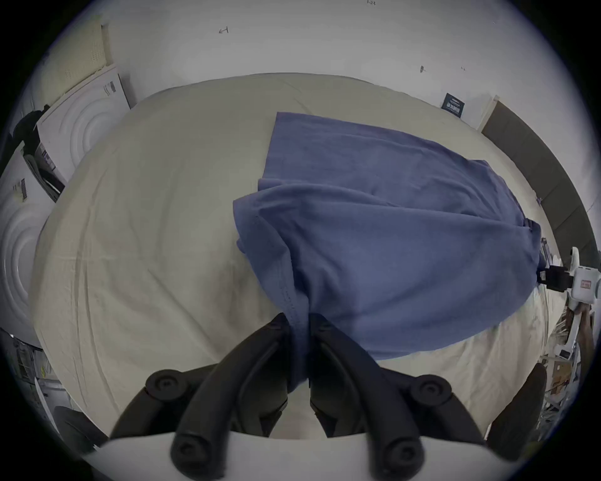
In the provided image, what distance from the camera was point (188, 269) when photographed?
0.452ft

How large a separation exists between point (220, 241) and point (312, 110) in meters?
0.302

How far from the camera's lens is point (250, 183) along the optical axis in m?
0.178

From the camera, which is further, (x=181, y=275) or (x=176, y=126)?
(x=176, y=126)

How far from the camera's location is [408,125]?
12.21 inches

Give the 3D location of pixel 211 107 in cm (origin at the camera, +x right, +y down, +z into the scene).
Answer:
(-20.4, -30.5, 29.5)

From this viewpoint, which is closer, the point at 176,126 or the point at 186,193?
the point at 186,193

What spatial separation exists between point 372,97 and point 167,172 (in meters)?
0.568

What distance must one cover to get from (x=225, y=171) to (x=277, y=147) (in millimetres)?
77

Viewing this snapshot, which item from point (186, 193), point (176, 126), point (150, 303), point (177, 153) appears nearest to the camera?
point (150, 303)

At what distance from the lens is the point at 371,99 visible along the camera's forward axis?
38.5cm

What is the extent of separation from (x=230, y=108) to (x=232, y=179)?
243mm

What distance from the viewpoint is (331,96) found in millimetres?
350

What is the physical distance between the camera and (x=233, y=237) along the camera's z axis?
15.1 centimetres

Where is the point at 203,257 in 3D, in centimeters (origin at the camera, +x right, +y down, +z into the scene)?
(-8.7, 1.5, 14.2)

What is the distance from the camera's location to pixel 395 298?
0.488ft

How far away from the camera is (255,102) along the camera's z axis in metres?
0.301

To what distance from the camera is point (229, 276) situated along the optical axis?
0.461 ft

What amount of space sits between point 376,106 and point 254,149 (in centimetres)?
36.7

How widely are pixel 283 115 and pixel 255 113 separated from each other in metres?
0.063

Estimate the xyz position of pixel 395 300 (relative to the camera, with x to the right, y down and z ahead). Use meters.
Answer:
(0.090, 0.057, 0.149)

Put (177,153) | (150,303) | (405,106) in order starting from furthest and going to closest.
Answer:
(405,106) > (177,153) > (150,303)
